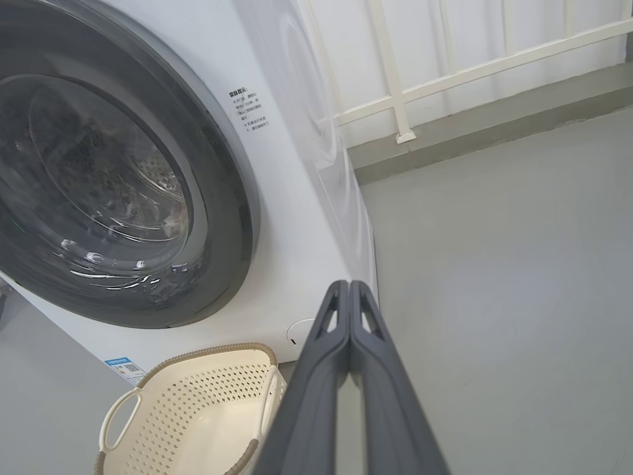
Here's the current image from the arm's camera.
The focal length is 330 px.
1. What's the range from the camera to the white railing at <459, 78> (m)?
Roughly 1.018 m from the viewpoint.
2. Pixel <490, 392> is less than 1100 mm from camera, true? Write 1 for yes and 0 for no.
1
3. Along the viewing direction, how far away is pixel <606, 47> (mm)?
I'd estimate 997 mm.
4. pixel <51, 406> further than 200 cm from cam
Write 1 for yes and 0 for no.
0
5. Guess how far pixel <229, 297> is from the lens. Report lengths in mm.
Its depth is about 482 mm.
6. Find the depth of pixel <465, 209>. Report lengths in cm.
Maybe 86.1 cm.
